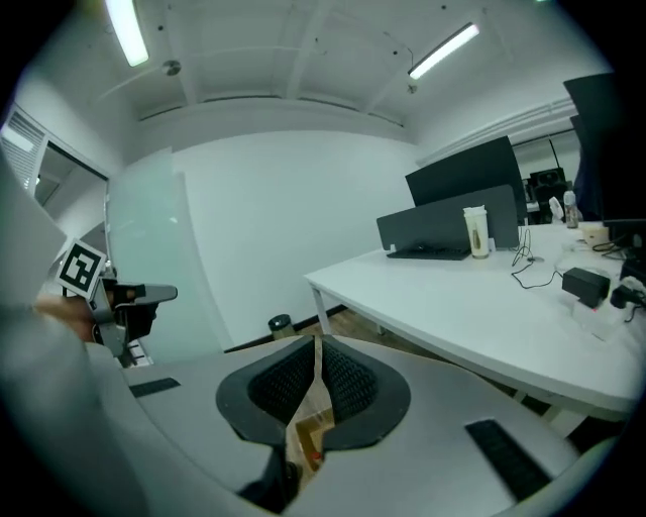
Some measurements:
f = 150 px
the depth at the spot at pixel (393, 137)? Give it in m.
Looks like 2.366 meters.
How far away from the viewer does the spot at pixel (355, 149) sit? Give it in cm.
202.7 centimeters or so.
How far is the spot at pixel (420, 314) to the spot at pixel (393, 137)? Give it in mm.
roughly 3433 millimeters
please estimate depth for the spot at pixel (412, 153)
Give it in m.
2.532 meters.
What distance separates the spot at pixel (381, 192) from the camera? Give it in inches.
About 84.7 inches from the camera.
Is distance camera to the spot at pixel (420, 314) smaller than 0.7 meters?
Yep.
